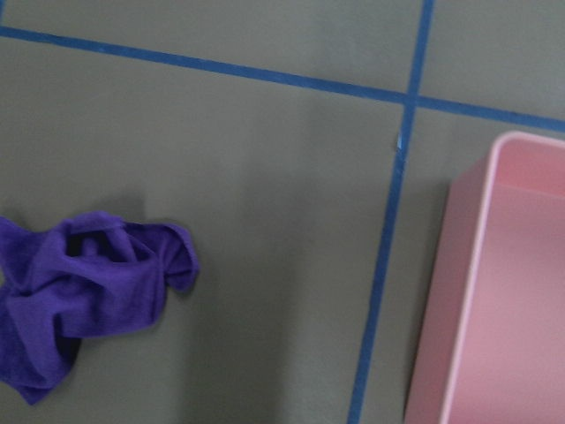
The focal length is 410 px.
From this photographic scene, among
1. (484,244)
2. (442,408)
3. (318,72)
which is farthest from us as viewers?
(318,72)

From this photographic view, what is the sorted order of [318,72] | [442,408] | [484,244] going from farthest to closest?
[318,72] > [484,244] > [442,408]

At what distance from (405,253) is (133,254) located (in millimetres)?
229

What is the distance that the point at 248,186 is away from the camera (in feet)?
1.197

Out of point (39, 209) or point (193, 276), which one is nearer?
point (193, 276)

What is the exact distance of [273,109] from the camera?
368 millimetres

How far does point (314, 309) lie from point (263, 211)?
0.316ft

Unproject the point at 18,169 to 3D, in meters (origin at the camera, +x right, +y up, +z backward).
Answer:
(-0.248, 0.039, -0.382)

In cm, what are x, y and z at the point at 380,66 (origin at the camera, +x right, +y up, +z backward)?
(8.6, 12.8, -36.3)

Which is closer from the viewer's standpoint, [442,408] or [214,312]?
[442,408]

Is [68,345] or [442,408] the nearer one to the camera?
[442,408]

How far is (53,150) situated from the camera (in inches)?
14.99

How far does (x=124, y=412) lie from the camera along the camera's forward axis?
0.360 meters

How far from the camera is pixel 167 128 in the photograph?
37.4 centimetres

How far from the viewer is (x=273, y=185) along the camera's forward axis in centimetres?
36.3

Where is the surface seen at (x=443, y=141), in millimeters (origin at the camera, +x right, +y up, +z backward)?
(139, 60, -354)

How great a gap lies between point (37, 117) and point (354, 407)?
389 millimetres

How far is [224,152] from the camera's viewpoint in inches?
14.51

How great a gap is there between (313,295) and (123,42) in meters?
0.292

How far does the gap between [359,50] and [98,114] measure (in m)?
0.247

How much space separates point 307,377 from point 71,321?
0.201 metres

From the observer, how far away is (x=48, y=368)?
0.337 meters

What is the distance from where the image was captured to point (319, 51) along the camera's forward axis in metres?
0.368
